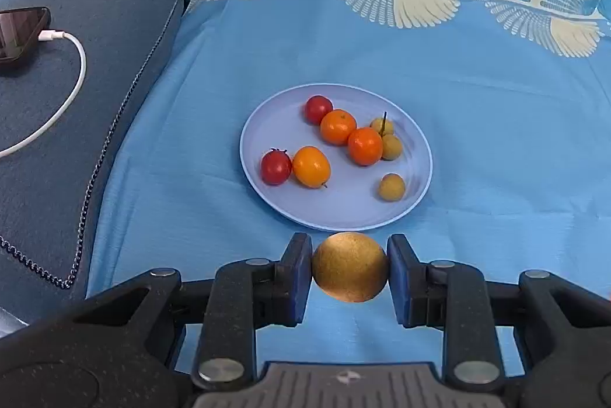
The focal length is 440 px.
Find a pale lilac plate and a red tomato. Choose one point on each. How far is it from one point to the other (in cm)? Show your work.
Pale lilac plate: pixel (349, 206), depth: about 41.1 cm
Red tomato: pixel (275, 166), depth: about 40.3 cm
Gap across the image: about 8.0 cm
Depth gap = 41.1 - 40.3 = 0.8 cm
Distance = sqrt(gap across the image^2 + depth gap^2) = sqrt(8.0^2 + 0.8^2) = 8.0 cm
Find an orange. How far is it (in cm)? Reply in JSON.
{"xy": [336, 126], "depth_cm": 44.7}
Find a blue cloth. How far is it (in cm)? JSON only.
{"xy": [586, 168], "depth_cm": 49.7}
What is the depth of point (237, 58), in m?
0.527
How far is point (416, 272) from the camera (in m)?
0.110
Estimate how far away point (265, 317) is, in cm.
9.9
